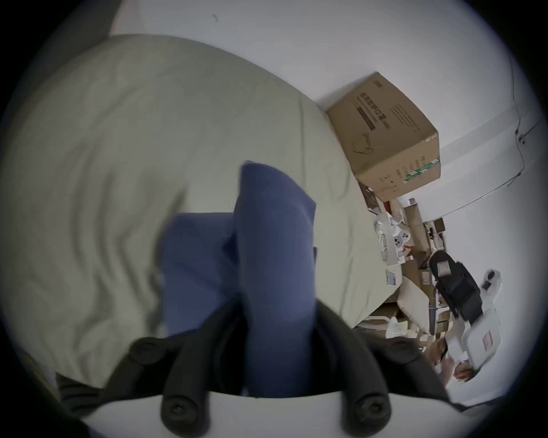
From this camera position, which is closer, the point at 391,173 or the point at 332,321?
the point at 332,321

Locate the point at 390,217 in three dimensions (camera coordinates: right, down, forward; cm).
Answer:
(62.6, -1.1, 73.7)

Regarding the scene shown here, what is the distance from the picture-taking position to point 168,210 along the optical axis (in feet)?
0.623

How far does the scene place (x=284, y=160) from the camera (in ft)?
1.276

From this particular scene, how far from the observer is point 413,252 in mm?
1221

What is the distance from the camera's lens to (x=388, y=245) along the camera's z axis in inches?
25.85

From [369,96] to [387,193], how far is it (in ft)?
2.051

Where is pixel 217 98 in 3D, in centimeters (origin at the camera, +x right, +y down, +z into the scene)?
(-14.4, -31.0, 32.4)

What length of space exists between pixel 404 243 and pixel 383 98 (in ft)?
2.687

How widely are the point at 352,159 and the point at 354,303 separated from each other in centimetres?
69.5

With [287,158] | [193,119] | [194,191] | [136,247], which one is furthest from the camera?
[287,158]

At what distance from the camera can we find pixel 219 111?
31.1cm

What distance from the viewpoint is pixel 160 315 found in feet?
0.459

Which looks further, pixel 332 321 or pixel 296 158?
pixel 296 158

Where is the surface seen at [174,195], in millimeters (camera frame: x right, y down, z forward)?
(-142, -35, 201)

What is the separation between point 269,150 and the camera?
363mm

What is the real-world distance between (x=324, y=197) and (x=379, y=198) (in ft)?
2.439

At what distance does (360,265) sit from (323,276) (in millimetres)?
211

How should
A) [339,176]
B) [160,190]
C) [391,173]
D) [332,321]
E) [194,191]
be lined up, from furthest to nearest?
[391,173] → [339,176] → [194,191] → [160,190] → [332,321]

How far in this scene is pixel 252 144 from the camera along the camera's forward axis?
1.104 feet

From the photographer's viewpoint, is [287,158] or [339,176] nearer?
[287,158]

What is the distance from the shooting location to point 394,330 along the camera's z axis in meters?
0.537

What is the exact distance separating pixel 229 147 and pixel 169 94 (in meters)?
0.205
